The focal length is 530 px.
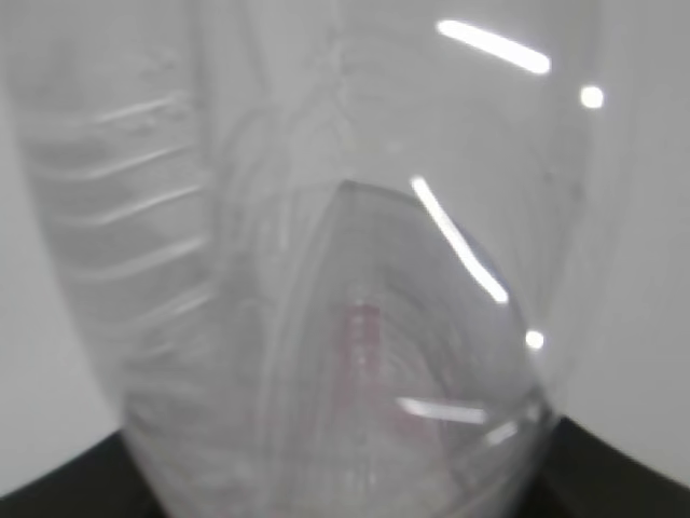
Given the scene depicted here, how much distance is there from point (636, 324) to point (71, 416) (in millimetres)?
365

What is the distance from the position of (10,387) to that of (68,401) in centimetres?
5.4

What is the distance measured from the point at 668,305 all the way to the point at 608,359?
0.143 ft

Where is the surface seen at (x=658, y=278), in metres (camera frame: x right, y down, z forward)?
(0.173, 0.022, 0.296)

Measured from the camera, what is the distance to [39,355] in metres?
0.34

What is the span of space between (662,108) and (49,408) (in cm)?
42.7

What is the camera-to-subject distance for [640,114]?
31.4cm

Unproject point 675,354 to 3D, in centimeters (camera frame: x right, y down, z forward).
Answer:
(17.5, 6.1, 28.4)

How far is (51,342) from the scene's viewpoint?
35.3 cm

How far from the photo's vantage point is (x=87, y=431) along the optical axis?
37.5 centimetres

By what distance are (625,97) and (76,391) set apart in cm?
40.8

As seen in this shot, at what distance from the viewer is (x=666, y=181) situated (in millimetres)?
305

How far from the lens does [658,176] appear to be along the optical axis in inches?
12.07

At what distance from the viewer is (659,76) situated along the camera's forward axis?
0.31m

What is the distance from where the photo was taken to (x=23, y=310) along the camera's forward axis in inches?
12.88

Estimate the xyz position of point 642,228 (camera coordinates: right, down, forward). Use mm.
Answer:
(168, -6, 304)

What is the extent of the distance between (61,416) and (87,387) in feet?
0.08

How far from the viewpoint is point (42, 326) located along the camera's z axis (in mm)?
344
